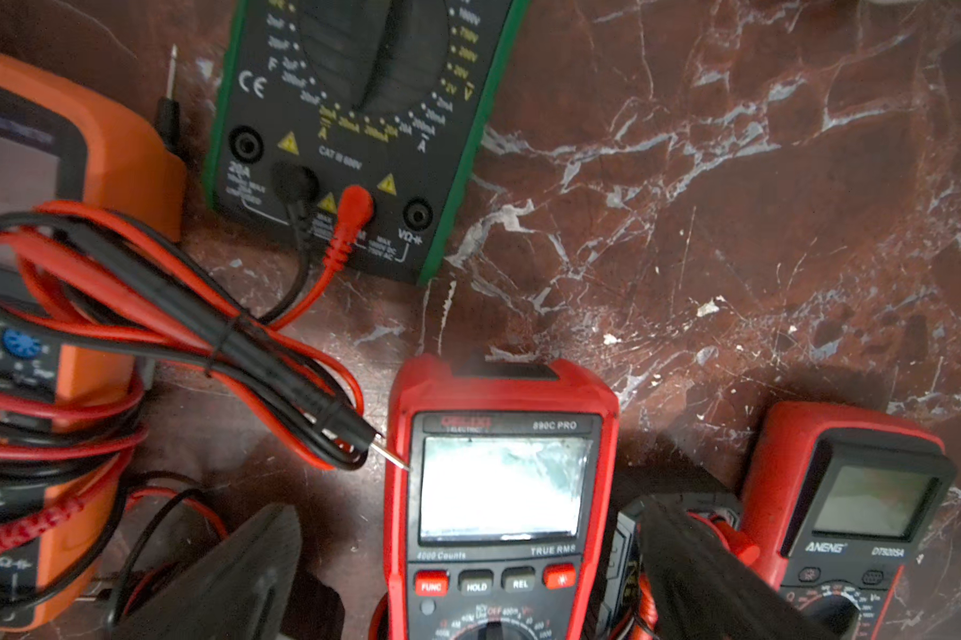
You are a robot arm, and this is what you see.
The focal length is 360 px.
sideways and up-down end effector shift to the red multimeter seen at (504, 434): Right 12 mm / up 2 mm.
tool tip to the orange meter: 139 mm.
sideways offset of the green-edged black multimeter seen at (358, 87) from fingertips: Left 33 mm.
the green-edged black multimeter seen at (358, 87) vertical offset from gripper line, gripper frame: Up 97 mm.
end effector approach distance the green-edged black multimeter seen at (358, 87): 63 mm.
